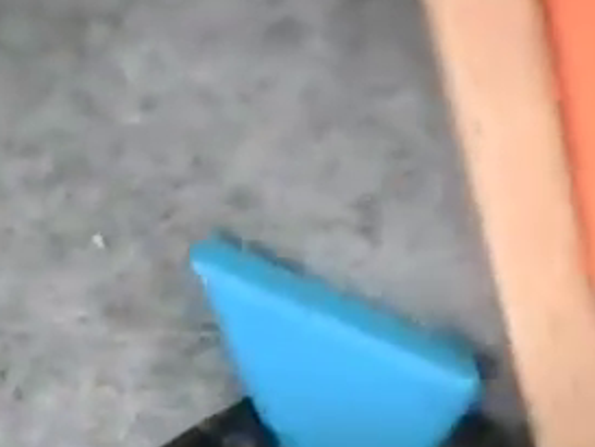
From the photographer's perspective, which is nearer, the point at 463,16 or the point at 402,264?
the point at 463,16

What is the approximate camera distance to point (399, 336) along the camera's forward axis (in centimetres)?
11.0

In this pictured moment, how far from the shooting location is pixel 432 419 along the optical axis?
111 mm

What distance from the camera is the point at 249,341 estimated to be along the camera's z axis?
110 mm

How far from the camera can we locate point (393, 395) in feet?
0.363

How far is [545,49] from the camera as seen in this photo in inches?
3.46

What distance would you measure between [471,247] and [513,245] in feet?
0.036

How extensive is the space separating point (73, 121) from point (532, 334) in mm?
53

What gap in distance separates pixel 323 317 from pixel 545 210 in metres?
0.027

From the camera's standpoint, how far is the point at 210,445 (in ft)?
0.368

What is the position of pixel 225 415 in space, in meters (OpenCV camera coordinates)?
(-0.009, 0.023, 0.118)

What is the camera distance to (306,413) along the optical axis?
0.372 ft

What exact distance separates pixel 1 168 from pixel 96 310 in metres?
0.020

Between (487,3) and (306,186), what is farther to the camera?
(306,186)

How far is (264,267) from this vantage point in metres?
0.109

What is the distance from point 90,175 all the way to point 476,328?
47 mm

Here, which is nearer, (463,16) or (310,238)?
(463,16)

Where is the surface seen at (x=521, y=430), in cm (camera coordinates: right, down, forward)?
(2.7, 2.5, 11.9)

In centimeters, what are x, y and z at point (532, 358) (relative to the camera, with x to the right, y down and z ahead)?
(2.5, 1.4, 10.4)

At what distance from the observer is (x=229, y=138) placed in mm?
105
